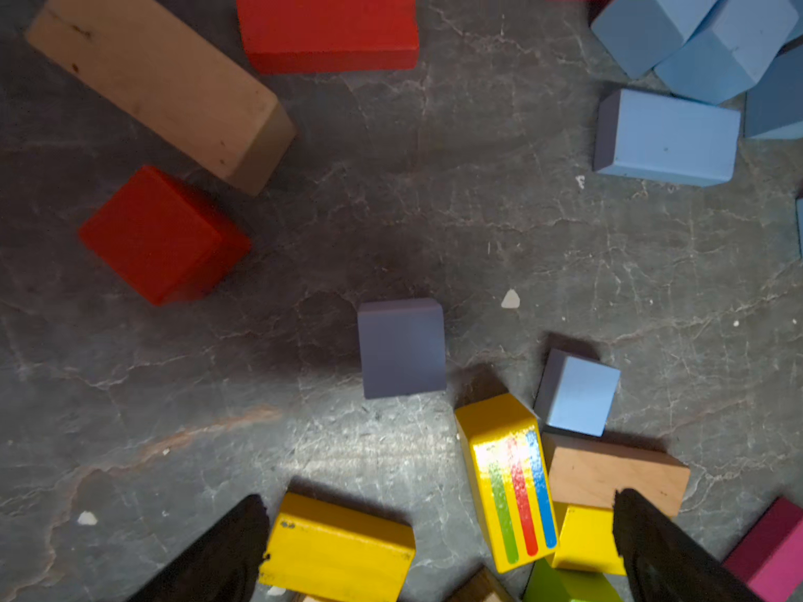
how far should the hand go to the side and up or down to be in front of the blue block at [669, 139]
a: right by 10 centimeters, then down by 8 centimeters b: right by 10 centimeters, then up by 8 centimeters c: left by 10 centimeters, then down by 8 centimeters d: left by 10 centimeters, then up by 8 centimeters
b: right by 10 centimeters, then up by 8 centimeters
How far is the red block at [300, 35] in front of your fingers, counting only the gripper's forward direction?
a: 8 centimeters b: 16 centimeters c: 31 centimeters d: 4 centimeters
a: 8 centimeters
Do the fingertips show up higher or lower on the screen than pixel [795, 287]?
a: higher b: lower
b: lower
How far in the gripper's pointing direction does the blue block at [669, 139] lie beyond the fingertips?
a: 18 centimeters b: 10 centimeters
b: 10 centimeters
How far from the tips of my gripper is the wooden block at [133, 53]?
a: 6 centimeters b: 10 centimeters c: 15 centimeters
c: 15 centimeters
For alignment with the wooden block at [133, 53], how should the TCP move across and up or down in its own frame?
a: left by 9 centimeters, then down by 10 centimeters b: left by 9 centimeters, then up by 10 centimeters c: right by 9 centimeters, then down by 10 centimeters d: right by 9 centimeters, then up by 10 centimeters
b: left by 9 centimeters, then up by 10 centimeters
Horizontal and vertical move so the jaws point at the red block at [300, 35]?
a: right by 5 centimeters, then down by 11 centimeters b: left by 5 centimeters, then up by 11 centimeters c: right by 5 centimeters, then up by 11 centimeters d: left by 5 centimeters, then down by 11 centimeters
b: left by 5 centimeters, then up by 11 centimeters
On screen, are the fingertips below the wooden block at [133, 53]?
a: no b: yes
b: yes
